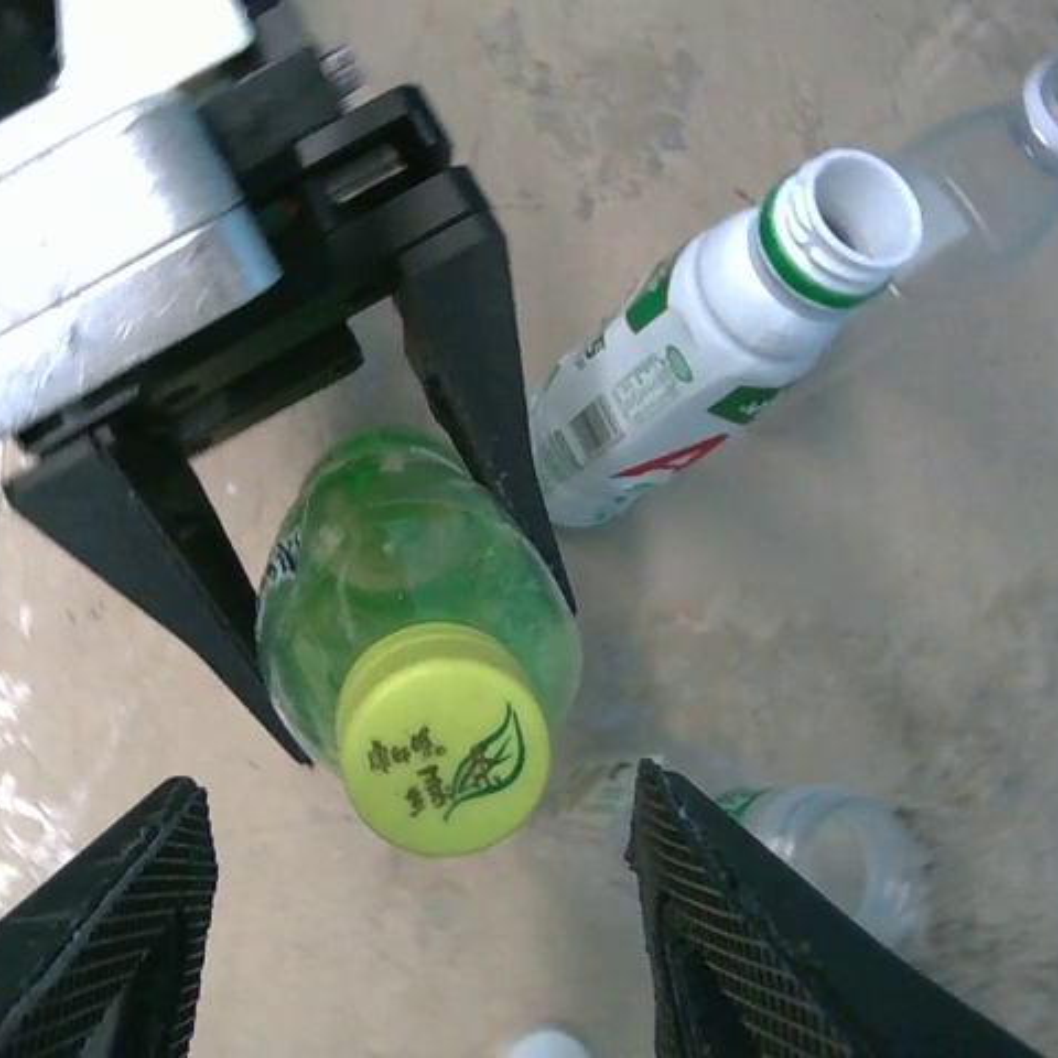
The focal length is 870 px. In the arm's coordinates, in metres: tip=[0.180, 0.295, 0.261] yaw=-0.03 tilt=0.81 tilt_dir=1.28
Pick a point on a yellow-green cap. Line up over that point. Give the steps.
Yellow-green cap: pixel (441, 739)
Where the gripper would land: (380, 812)
Error right in the picture ≈ 0.008 m
Error up in the picture ≈ 0.009 m
Picture right, in the arm's axes = (cos(yaw), sin(yaw)) = (cos(-0.03), sin(-0.03)) = (1.000, -0.030)
Picture up, in the arm's axes = (-sin(yaw), cos(yaw)) = (0.030, 1.000)
Move = error right × picture right + error up × picture up = 0.008 × (1.000, -0.030) + 0.009 × (0.030, 1.000) = (0.008, 0.009) m
Target = tip + move = (0.180, 0.295) + (0.008, 0.009) = (0.188, 0.304) m
Length of the move = √(0.008² + 0.009²) = 0.012 m
Already lined up (within 0.02 m)? 0.012 < 0.02, so yes
